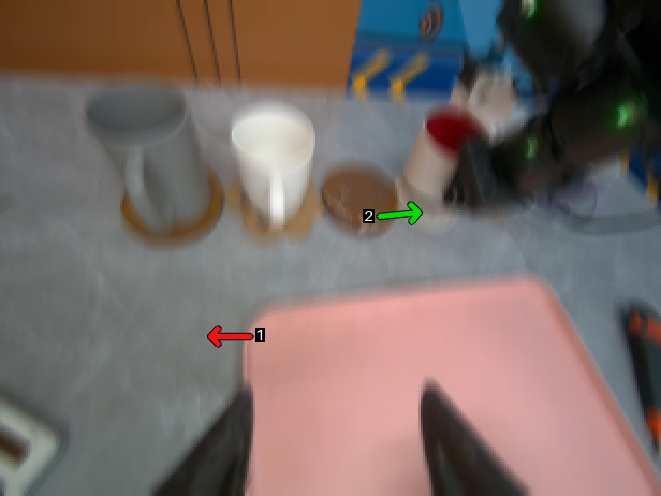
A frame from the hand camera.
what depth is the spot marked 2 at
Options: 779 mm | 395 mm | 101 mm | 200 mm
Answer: 395 mm
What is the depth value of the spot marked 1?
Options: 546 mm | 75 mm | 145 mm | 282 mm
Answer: 282 mm
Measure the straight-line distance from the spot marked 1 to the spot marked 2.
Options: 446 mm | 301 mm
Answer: 301 mm
